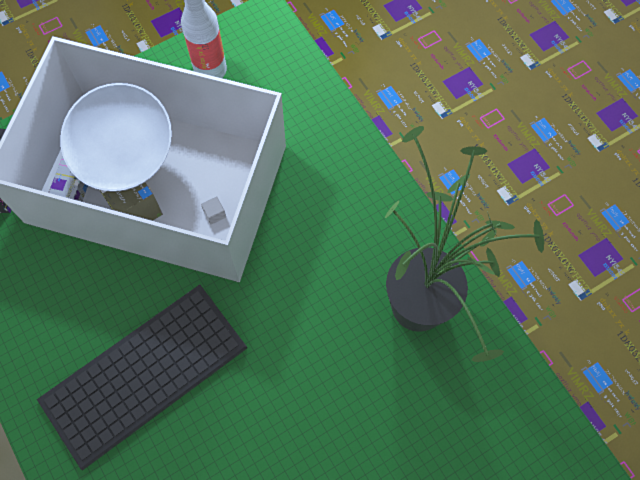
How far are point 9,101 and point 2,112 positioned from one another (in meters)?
0.038

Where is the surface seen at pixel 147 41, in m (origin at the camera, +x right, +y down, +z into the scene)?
(-0.500, -0.576, 2.167)

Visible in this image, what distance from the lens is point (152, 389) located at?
1.137 meters

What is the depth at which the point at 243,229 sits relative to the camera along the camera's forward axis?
3.734 feet

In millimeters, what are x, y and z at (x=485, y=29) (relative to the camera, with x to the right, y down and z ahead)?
(484, -615, 2184)

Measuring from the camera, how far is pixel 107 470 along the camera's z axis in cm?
111.0

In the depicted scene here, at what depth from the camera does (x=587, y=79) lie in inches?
83.56

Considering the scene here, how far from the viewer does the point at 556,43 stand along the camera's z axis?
216.7cm

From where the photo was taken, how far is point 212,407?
1144 mm

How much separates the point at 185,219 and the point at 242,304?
17.9 centimetres

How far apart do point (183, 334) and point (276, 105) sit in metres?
0.384

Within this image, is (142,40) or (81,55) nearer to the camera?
(81,55)

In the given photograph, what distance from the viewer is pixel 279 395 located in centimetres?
115.1

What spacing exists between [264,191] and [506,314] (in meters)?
0.439

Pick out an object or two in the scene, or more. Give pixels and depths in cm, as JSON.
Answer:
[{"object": "bowl", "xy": [116, 137], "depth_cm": 120.2}, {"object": "keyboard", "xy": [140, 376], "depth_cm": 114.4}]

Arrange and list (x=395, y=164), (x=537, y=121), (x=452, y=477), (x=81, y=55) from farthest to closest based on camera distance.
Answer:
(x=537, y=121)
(x=395, y=164)
(x=81, y=55)
(x=452, y=477)

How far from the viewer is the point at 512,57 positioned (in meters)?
2.149

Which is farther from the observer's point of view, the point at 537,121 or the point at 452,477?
the point at 537,121
